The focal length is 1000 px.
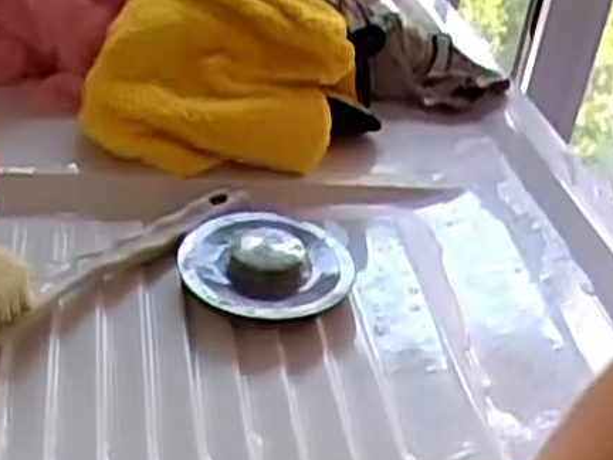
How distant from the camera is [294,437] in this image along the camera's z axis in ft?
1.328

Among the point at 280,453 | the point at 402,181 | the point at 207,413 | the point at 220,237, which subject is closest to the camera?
the point at 280,453

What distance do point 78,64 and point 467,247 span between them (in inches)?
10.22

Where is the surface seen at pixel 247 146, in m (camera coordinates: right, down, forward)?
(-0.032, -0.045, 0.543)

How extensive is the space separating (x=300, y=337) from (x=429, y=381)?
0.060 meters

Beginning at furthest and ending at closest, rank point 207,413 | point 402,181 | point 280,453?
point 402,181
point 207,413
point 280,453

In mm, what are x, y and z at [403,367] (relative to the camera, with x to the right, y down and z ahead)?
(43, 61, 447)

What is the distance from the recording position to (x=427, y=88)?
2.123ft

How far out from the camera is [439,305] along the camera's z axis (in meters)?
0.485

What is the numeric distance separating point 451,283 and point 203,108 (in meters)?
0.158

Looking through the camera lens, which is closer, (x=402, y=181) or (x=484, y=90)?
(x=402, y=181)

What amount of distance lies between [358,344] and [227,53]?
0.600ft

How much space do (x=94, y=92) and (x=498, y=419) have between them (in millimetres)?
255

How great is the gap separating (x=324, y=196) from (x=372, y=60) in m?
0.109

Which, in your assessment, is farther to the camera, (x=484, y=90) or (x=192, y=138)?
(x=484, y=90)

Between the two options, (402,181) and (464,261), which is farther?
(402,181)

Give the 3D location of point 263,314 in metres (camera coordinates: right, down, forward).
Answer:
(-0.019, 0.038, 0.447)

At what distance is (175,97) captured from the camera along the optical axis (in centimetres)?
52.8

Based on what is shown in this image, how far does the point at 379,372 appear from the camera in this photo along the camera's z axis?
17.39 inches

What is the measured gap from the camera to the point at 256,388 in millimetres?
427

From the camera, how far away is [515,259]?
0.527 metres

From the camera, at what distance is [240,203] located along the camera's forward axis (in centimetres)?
51.3

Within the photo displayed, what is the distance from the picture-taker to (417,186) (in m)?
0.578
